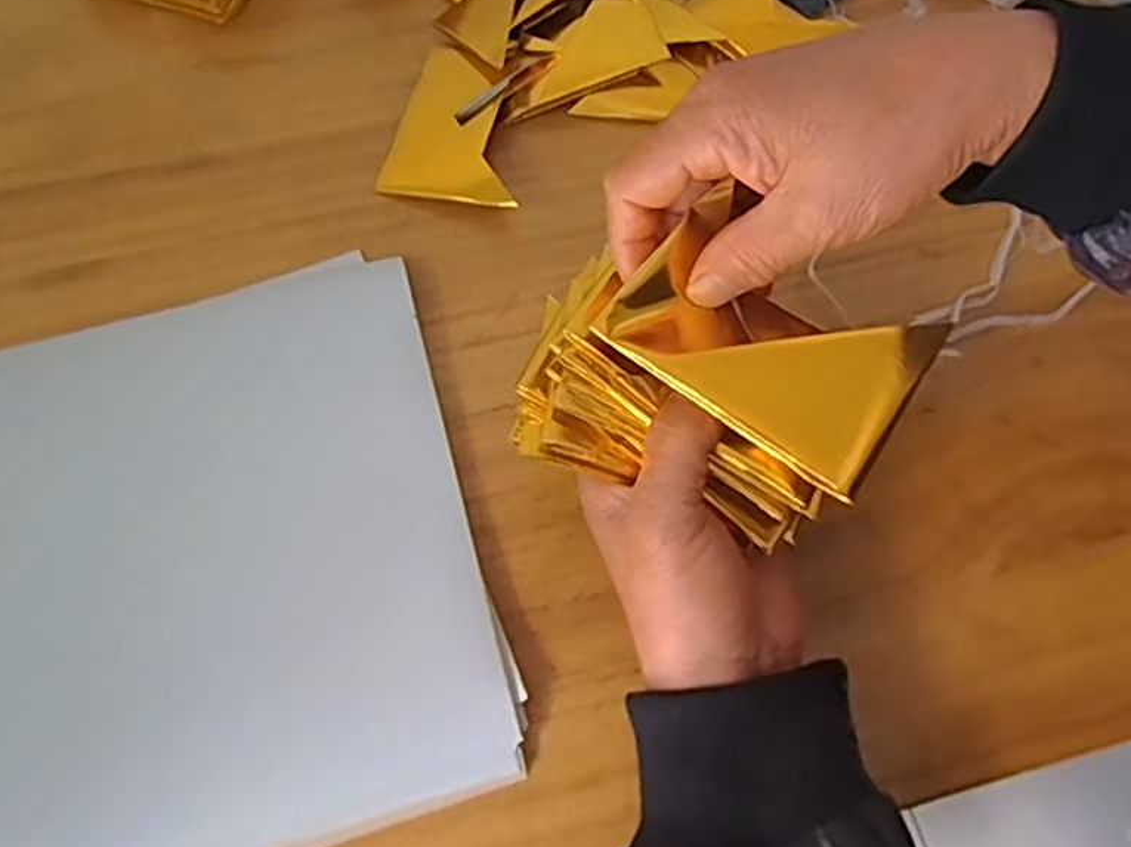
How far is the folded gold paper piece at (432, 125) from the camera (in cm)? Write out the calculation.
Edges: (446, 45), (445, 202)
True size ≈ 8.1 cm
Size in pixels = √((446 - 445)² + (202 - 45)²) = 157 px
Focal length ≈ 850 px
Distance = focal length · true size / size in pixels = 850 · 8.1 / 157 = 43.9 cm
